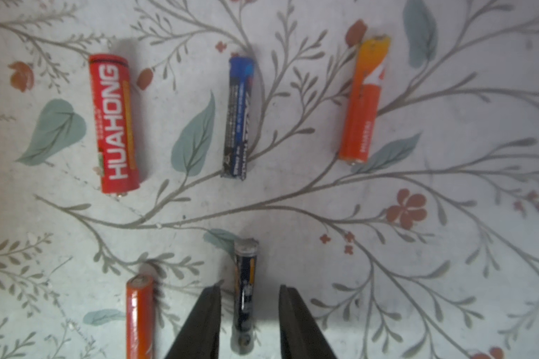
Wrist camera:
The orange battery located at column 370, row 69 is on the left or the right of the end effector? Right, that's it.
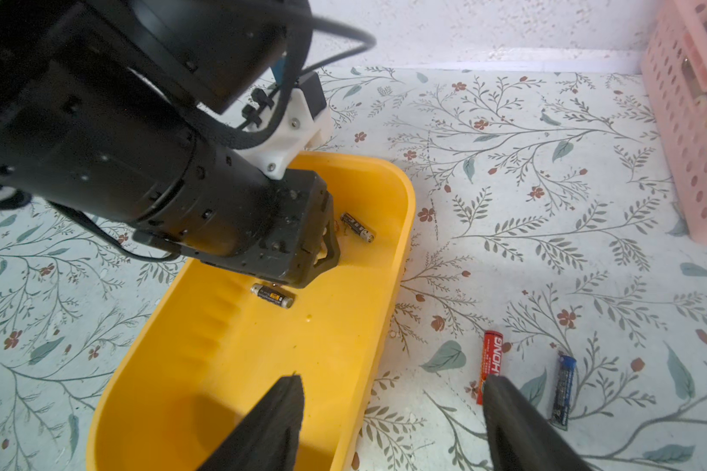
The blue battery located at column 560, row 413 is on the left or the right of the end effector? Right, that's it.
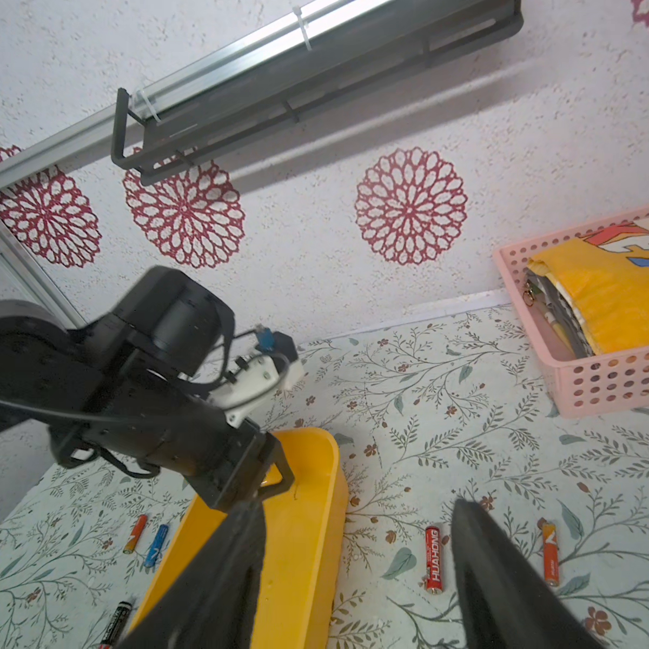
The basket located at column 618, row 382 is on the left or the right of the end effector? Right, that's it.
